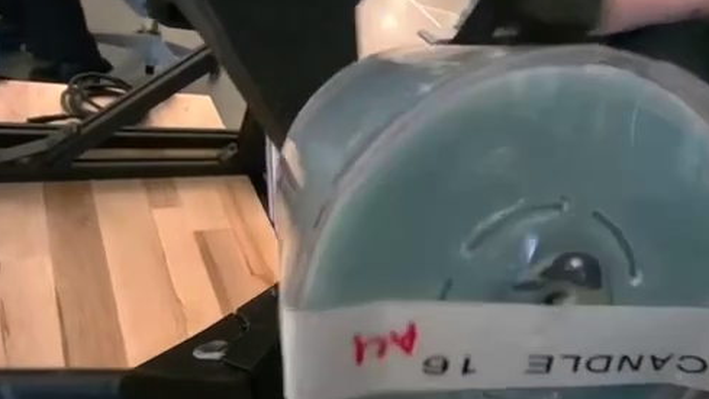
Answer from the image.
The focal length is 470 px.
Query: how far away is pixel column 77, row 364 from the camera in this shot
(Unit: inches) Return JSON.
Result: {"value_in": 15.9}
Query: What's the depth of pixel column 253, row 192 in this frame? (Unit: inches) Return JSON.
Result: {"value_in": 25.6}
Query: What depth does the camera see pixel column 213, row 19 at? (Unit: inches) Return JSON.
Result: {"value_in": 4.4}
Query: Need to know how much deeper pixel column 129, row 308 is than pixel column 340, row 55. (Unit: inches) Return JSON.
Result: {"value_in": 13.4}
